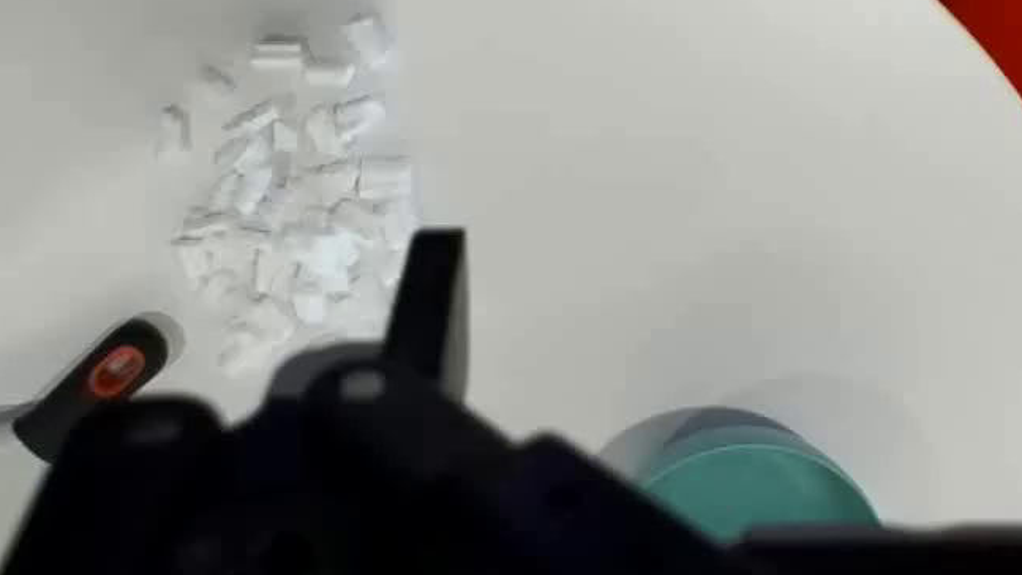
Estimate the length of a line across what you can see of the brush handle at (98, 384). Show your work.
Physical size ≈ 10.7 cm
Edge pixels: (28, 448), (158, 330)
Size in the image = √((158 − 28)² + (448 − 330)²) = 176 px
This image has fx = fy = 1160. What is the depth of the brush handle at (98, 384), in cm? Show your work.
Distance = focal length × physical size / size in the image = 1160 × 10.7 / 176 = 70.5 cm
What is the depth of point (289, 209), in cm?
70.4
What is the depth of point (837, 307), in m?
0.719
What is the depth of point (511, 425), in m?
0.742
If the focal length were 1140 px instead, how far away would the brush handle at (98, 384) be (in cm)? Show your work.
Distance = focal length × physical size / size in the image = 1140 × 10.7 / 176 = 69.3 cm
